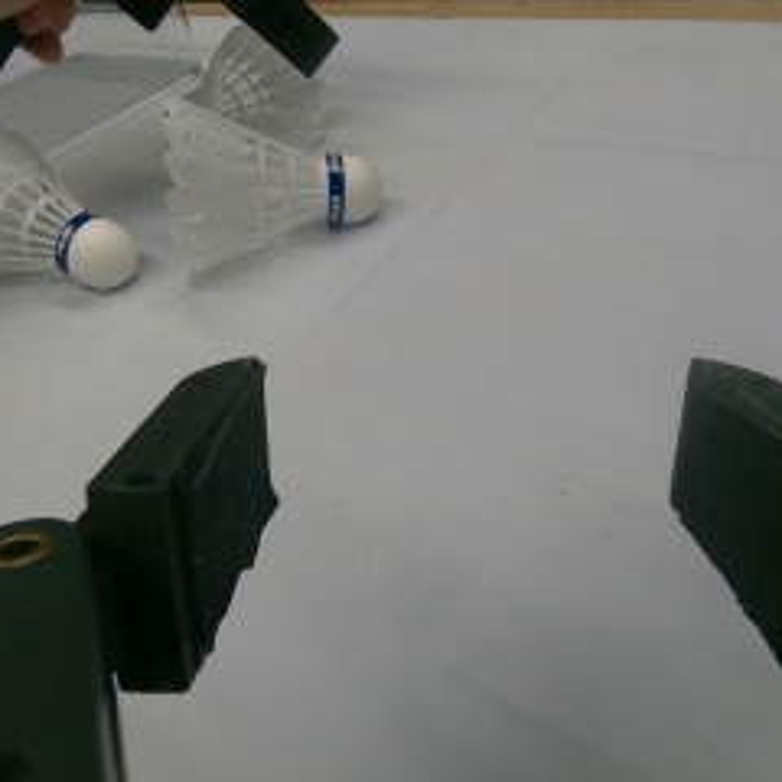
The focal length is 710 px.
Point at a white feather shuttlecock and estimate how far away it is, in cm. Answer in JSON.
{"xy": [255, 89], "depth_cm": 33.0}
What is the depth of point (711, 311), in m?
0.209
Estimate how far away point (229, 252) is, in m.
0.256
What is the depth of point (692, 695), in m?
0.131
